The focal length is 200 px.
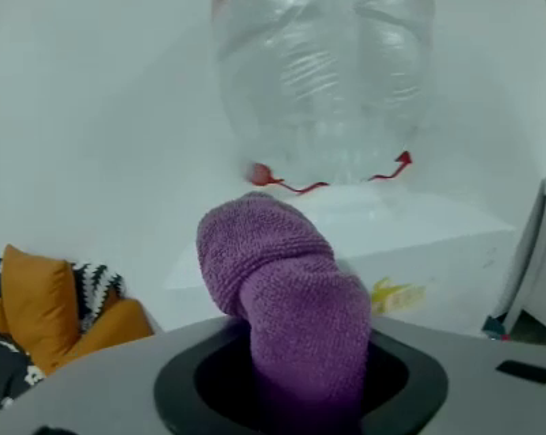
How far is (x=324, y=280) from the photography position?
6.3 centimetres

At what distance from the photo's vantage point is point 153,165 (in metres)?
0.466

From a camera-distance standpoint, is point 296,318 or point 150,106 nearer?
point 296,318

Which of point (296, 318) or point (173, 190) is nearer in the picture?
point (296, 318)

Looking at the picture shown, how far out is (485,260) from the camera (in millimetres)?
123

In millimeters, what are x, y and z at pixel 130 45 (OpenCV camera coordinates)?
(-382, -429, 375)

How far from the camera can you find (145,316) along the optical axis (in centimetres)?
58.9

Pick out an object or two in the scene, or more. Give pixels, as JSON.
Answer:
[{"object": "water dispenser", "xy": [326, 33]}]

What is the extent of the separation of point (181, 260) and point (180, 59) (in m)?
0.506

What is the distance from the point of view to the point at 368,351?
62mm

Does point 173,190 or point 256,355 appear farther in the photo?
point 173,190

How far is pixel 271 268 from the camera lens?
0.071 m

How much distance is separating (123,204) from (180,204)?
0.174 metres

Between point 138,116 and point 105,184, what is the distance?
0.206 metres

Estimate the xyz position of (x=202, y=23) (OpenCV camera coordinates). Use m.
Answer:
(-0.183, -0.455, 0.363)

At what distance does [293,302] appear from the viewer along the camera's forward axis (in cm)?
6.2

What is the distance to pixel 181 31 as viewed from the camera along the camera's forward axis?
36.9 centimetres

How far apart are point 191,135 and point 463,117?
26.93 inches
